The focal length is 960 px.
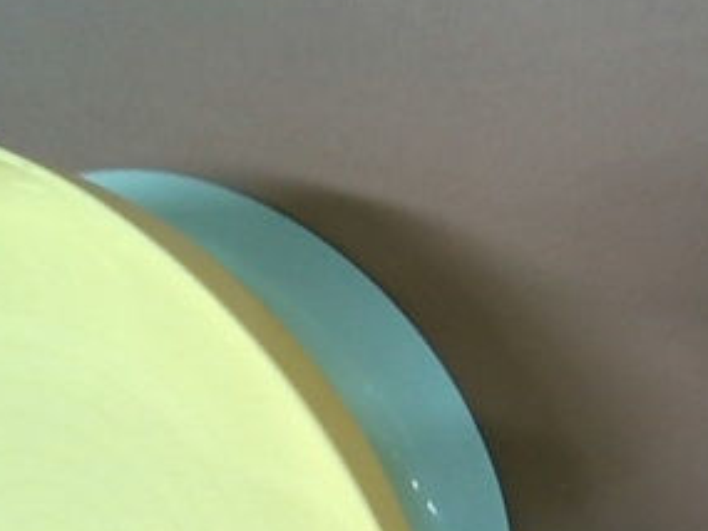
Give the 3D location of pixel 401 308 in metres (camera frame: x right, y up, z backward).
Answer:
(0.011, -0.010, -0.214)

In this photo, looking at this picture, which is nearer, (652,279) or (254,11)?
(652,279)

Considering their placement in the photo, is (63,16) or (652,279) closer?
(652,279)

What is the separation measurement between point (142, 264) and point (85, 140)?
86 mm

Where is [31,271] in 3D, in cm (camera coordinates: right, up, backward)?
(-5.7, -0.2, -18.3)

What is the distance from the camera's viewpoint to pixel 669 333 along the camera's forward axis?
0.610ft

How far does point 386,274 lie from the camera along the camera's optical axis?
8.42 inches

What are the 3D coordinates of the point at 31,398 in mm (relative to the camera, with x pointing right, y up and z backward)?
(-61, -26, -194)

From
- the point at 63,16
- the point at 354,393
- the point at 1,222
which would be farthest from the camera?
the point at 63,16

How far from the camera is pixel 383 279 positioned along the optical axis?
21.4cm

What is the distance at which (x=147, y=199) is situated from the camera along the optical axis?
228 millimetres

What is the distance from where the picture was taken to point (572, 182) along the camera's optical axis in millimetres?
189

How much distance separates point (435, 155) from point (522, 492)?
7.7cm

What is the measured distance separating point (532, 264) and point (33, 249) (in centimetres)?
9.4

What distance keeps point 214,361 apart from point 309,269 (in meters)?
0.052

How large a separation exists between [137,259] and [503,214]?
7.3cm

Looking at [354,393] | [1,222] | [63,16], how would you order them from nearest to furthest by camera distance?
[1,222]
[354,393]
[63,16]

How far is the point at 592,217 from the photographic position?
188mm

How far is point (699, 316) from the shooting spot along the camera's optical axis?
182 millimetres

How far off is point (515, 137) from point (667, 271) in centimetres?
4.0

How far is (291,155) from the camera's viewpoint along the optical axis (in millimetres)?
218

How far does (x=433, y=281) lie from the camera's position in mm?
208

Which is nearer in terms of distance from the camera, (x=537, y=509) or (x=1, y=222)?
(x=1, y=222)
